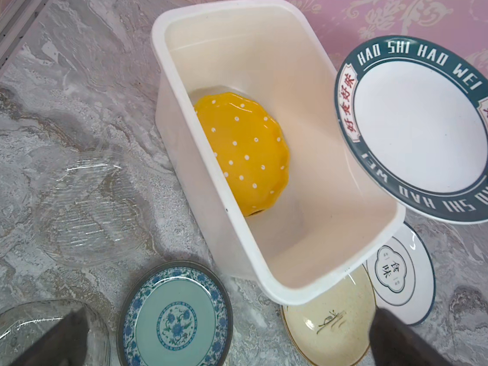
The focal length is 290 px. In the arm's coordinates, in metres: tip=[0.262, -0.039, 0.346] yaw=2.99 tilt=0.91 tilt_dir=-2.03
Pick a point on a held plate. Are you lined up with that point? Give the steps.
Held plate: at (419, 134)
Where the gripper would land, going straight down: (133, 296)
Offset right in the image ~ 0.222 m
Offset up in the image ~ 0.134 m
Image right, in the arm's axes = (cos(yaw), sin(yaw)) = (cos(2.99), sin(2.99)) = (-0.989, 0.151)
Image up, in the arm's axes = (-sin(yaw), cos(yaw)) = (-0.151, -0.989)
Move = offset right * image right + offset up * image up = 0.222 * (-0.989, 0.151) + 0.134 * (-0.151, -0.989) = (-0.240, -0.099) m
Goal = tip + move = (0.262, -0.039) + (-0.240, -0.099) = (0.022, -0.138) m
Distance to move = sqrt((-0.240)**2 + (-0.099)**2) = 0.260 m
Lined up (within 0.02 m)? 0.260 >= 0.02, so no
